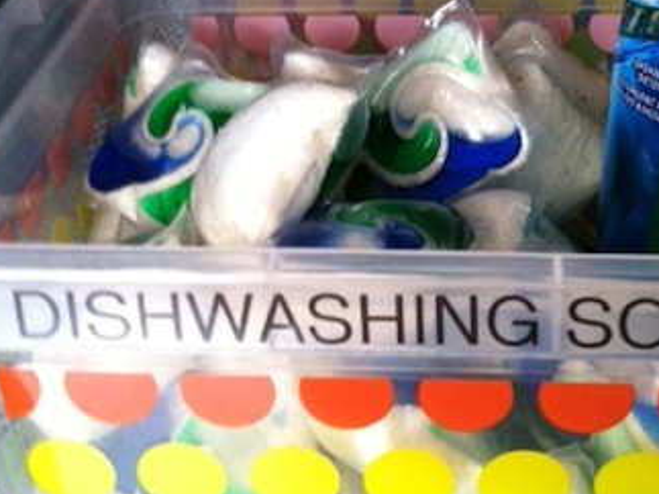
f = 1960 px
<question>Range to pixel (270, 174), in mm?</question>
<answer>463 millimeters, roughly.</answer>
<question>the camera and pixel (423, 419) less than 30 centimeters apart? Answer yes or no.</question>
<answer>no</answer>
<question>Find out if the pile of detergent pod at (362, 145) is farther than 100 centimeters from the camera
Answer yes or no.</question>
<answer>no</answer>
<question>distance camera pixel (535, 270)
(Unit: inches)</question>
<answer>About 16.5 inches from the camera.</answer>
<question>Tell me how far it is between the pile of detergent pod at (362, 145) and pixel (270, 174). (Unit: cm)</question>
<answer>The distance is about 4.4 centimeters.</answer>
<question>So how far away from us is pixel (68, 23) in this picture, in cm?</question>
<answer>Somewhere near 54.4 centimeters.</answer>
